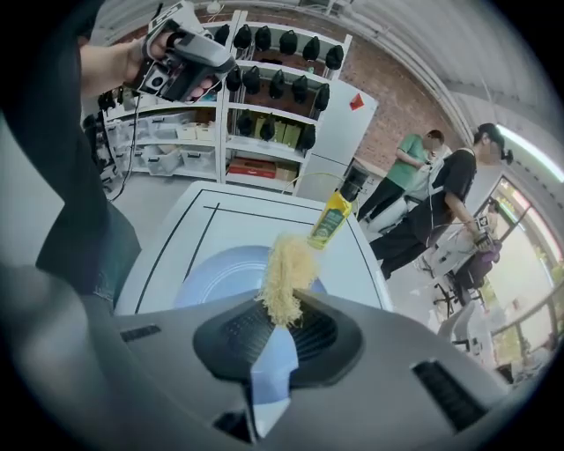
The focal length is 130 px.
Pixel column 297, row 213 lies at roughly 0.407 m from the camera.
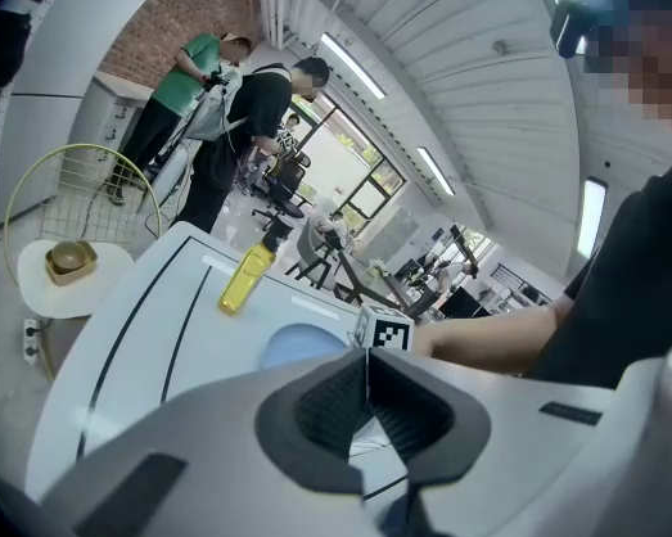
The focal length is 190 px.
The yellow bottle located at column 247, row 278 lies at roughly 0.325 m from the camera.
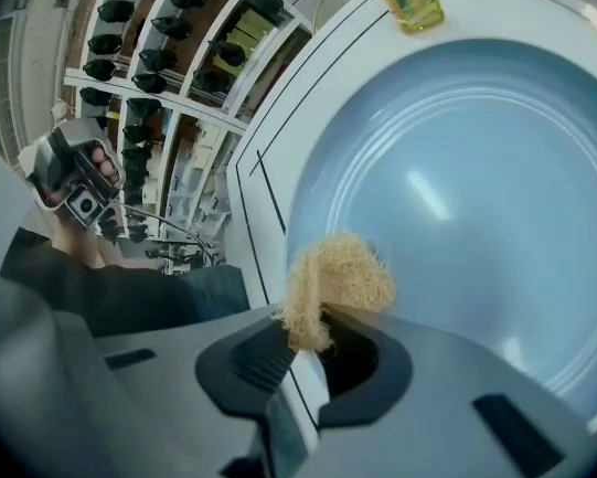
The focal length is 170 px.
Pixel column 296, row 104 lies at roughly 0.190 m from the camera.
